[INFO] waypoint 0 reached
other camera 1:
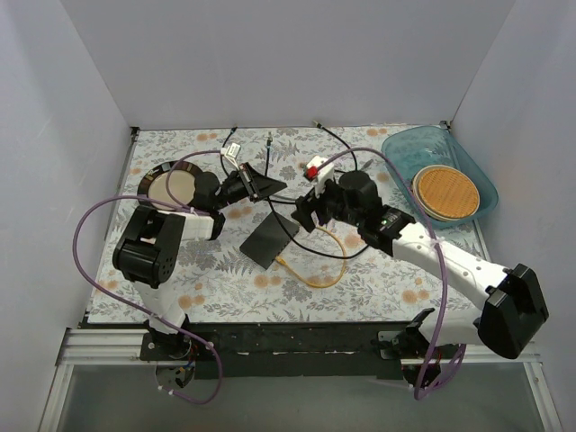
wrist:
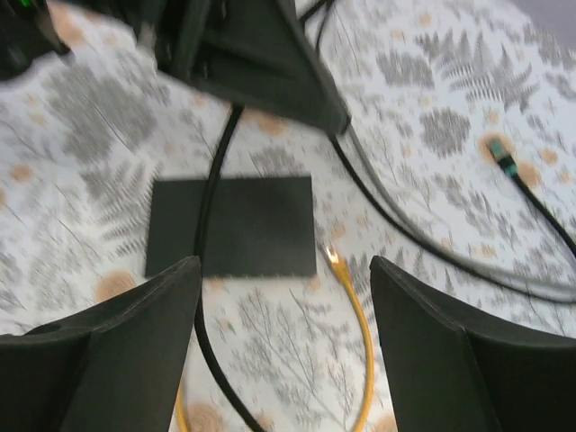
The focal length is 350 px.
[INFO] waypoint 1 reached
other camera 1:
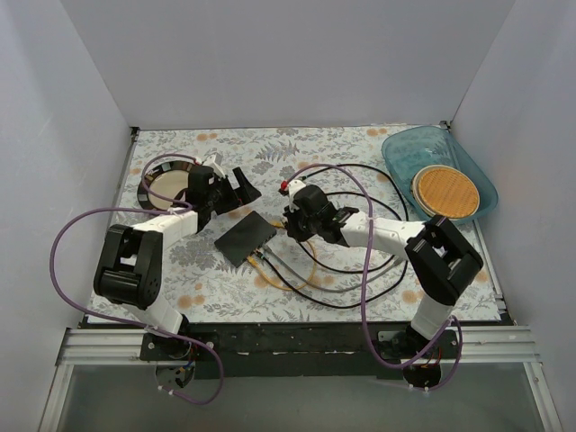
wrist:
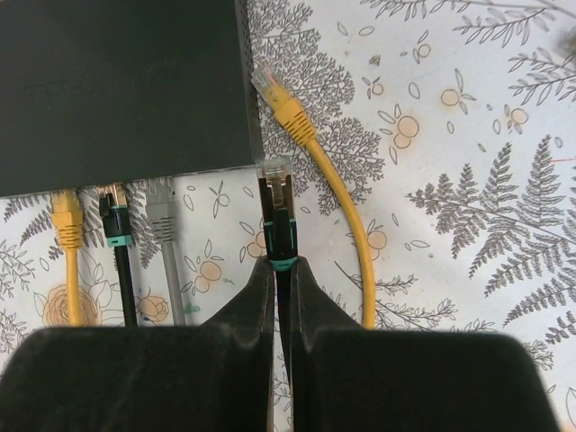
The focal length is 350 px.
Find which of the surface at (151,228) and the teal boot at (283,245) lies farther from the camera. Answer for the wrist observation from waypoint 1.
surface at (151,228)

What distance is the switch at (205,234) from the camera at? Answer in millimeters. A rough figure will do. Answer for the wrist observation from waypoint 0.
333

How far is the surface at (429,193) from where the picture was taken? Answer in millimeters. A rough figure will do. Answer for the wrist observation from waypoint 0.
373

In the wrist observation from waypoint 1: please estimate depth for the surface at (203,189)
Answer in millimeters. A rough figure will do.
199

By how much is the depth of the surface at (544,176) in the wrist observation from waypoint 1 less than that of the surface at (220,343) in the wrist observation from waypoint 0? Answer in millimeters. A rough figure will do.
156

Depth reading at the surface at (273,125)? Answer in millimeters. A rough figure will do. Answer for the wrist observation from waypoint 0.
396

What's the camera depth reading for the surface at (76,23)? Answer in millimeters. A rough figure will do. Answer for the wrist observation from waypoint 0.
440

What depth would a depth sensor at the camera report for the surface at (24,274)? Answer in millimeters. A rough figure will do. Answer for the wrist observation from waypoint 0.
345

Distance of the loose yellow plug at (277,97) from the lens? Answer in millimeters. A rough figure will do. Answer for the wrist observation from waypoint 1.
174

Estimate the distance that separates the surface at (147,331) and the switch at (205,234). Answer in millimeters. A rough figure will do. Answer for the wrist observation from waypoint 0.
243

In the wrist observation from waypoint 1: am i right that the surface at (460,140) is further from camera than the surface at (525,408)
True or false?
True

